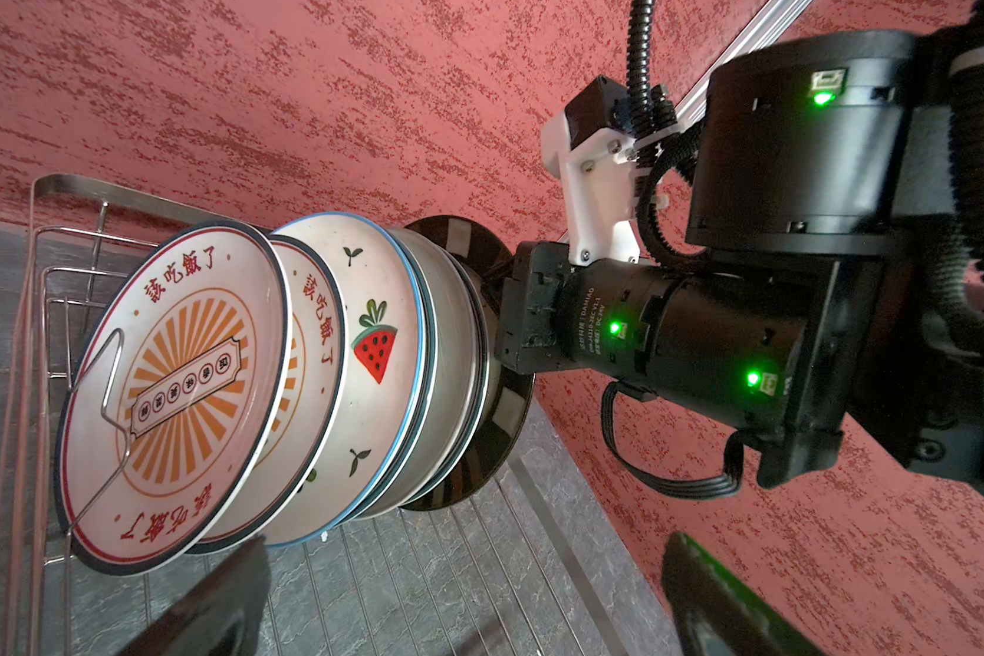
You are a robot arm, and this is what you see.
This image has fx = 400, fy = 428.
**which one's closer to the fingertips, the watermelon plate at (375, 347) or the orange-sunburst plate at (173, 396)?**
watermelon plate

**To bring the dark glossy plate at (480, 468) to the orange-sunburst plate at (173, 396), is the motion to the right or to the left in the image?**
left

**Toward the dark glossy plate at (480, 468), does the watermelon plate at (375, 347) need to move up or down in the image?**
down

